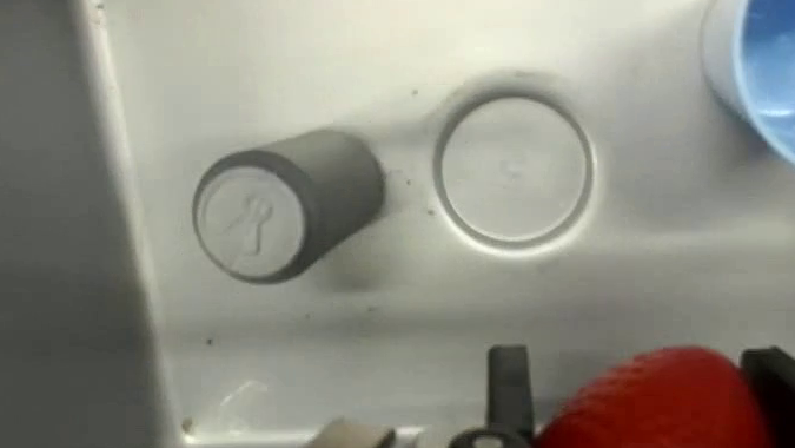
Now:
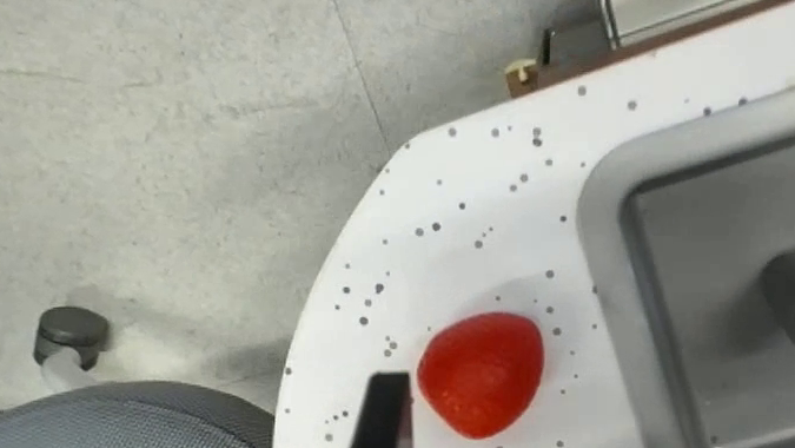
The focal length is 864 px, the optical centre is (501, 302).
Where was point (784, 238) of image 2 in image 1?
[322, 104]
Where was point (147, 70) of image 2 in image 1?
out of view
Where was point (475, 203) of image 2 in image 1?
out of view
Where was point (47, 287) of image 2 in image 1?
out of view
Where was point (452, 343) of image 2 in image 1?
out of view
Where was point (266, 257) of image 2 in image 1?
hidden
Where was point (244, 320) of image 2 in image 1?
out of view
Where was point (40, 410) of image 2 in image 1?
out of view
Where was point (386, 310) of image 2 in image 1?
out of view
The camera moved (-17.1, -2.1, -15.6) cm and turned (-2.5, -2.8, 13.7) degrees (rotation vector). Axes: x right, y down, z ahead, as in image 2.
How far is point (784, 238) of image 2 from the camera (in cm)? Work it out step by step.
In image 1: (322, 104)
Lens distortion: small
Without the rotation = (322, 104) rotated by (2.5, 2.8, -13.7) degrees = (318, 110)
Parallax in x = 318 - 784 = -466 px
Pixels from centre = 318 - 501 = -183 px
Depth = (focal length × move right - pixels from centre × move ahead) / parallax = (864 × (-17.1) - (-183) × (-15.6)) / (-466) = (-14774.4 - 2854.8) / (-466) = -17629.2 / (-466) = 37.8 cm
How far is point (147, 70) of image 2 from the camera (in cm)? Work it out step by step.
In image 1: out of view, so can't triangulate
Depth by eye ≈ 88.3 cm
